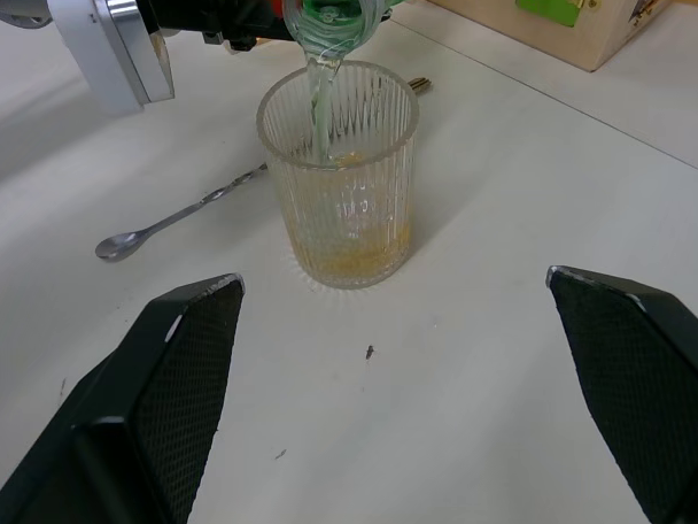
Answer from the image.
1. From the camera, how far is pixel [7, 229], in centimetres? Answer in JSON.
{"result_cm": 28.2}
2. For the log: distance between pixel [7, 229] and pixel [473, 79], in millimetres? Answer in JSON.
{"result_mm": 333}
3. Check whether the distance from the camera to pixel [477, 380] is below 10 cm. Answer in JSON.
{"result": false}
